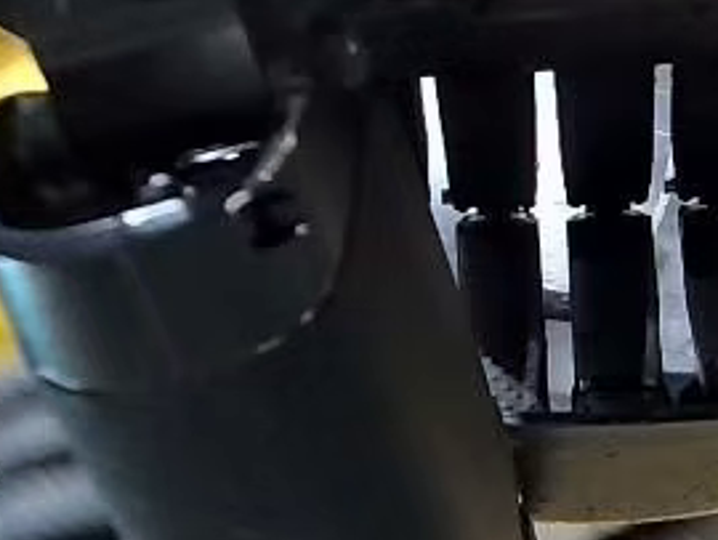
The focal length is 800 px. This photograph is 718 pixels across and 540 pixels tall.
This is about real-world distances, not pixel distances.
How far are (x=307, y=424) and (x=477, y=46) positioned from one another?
0.114ft

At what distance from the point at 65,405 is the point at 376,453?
0.025 m

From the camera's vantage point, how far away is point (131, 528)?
0.076 m

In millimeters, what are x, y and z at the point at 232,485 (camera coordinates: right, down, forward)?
(-10, 18, 69)

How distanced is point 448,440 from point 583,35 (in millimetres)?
38

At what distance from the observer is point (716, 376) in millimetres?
112

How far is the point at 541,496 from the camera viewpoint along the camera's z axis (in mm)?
113

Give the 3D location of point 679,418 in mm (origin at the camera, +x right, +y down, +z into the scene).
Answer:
(44, 21, 106)

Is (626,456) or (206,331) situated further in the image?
(626,456)

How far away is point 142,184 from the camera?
0.063 metres

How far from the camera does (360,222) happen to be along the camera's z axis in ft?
0.208

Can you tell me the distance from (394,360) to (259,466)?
1.4cm

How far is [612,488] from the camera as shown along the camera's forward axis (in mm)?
111

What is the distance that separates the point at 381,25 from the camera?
0.213ft

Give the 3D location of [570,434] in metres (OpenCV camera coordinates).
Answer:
(0.029, 0.023, 0.107)

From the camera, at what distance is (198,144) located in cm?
6.4

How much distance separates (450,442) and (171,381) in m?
0.025

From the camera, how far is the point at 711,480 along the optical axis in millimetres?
110
